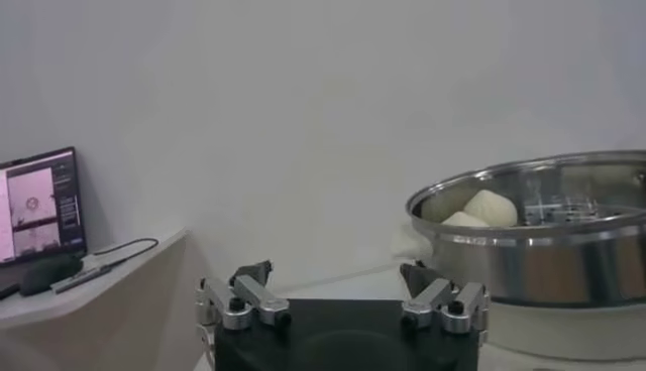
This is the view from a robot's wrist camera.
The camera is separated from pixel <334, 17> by 70 cm.
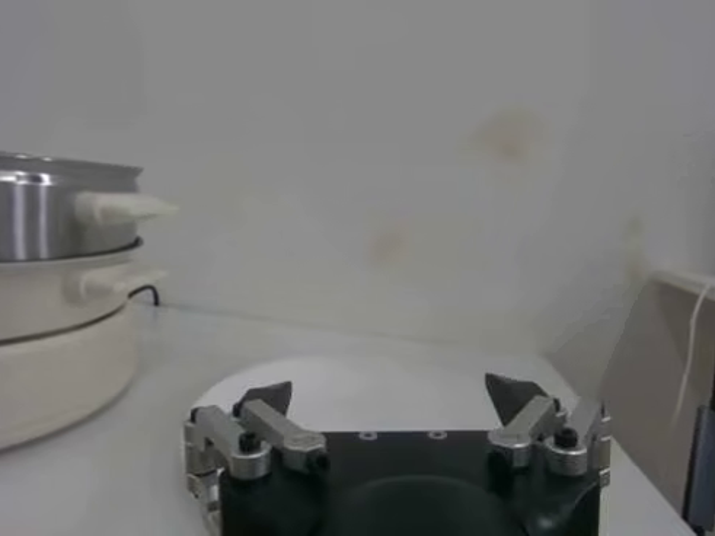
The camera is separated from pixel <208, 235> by 76 cm.
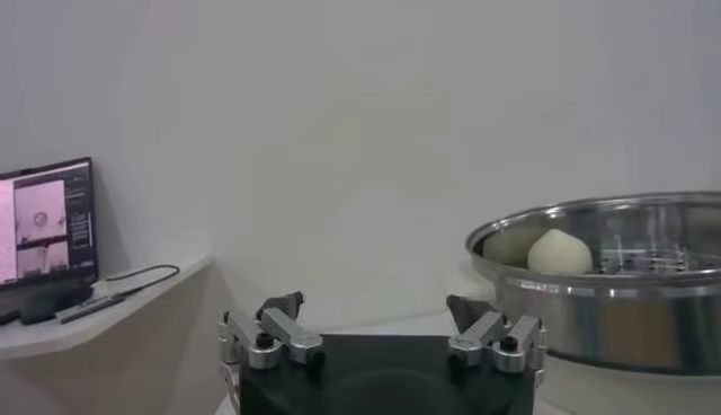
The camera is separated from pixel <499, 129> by 70 cm.
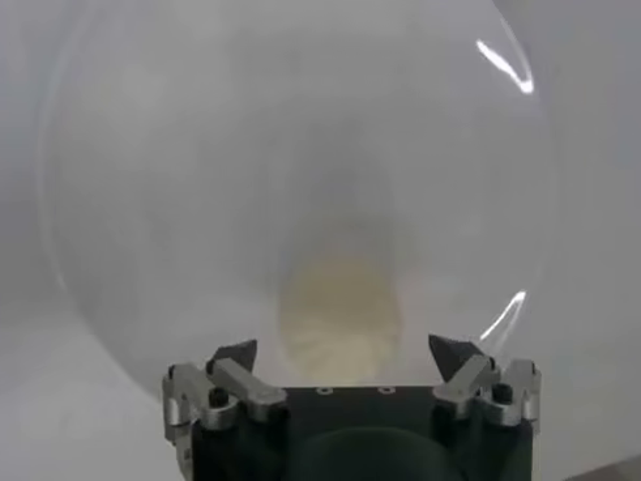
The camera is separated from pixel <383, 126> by 28 cm.
